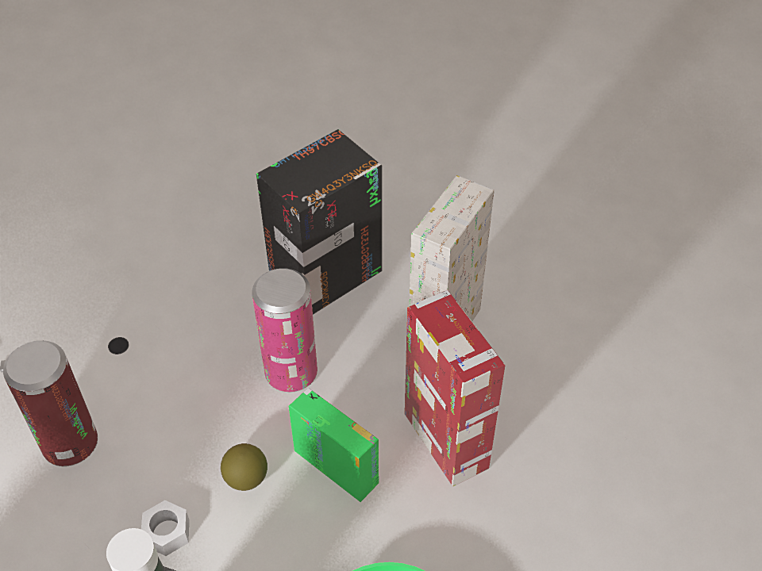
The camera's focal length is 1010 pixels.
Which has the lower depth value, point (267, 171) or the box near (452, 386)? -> the box near (452, 386)
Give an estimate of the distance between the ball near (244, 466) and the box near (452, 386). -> roughly 21.0 cm
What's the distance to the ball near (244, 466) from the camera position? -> roughly 90.7 cm
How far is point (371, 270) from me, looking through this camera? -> roughly 109.2 cm
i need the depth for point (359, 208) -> roughly 100.5 cm
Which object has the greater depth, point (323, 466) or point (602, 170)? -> point (602, 170)
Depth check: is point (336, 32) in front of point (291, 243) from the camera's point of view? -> no
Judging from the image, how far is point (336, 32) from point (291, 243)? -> roughly 49.1 cm
